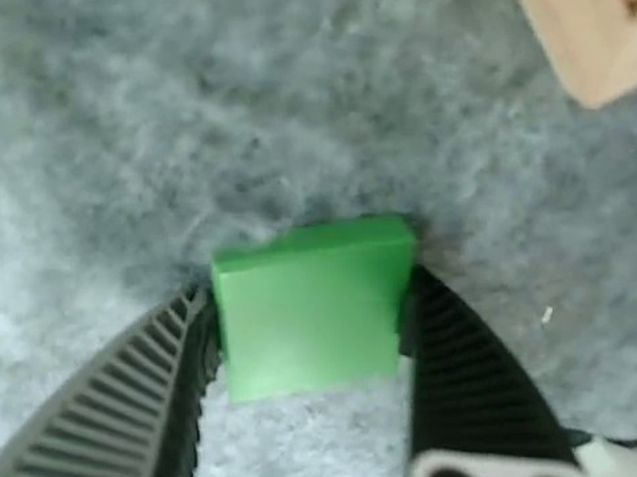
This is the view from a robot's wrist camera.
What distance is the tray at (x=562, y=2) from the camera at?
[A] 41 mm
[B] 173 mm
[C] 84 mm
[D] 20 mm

[C]

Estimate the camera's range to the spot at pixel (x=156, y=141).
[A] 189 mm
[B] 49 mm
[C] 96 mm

[C]

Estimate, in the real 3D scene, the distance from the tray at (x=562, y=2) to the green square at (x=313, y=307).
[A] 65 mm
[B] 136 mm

[A]

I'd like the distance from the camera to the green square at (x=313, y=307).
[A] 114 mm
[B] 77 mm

[A]

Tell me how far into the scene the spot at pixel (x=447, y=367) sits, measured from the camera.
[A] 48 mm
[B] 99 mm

[B]

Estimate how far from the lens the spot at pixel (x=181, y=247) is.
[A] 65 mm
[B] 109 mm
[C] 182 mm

[B]

